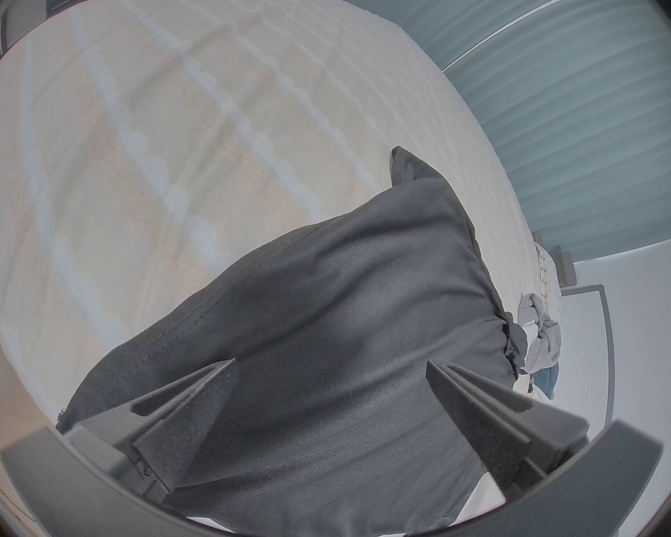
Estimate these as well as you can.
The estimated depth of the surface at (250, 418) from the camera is 0.09 m.
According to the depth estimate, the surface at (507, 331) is 0.33 m from the camera.
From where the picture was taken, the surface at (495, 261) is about 0.36 m away.
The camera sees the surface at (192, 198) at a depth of 0.10 m.
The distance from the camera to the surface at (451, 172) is 0.31 m.
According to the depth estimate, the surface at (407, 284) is 0.18 m from the camera.
